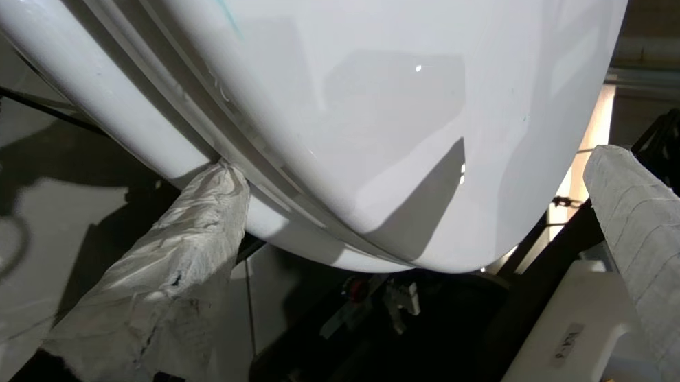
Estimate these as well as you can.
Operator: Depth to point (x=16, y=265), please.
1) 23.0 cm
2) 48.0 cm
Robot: 2)
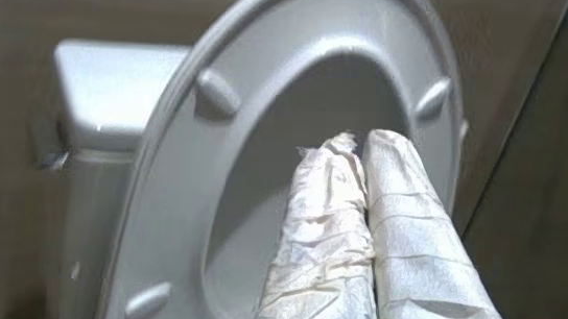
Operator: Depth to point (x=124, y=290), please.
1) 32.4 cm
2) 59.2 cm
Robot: 2)
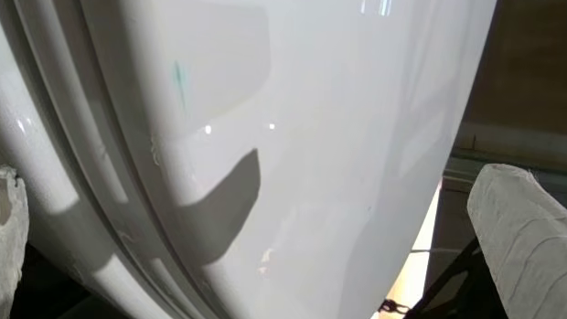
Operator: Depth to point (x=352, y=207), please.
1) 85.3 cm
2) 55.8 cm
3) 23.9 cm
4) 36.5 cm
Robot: 3)
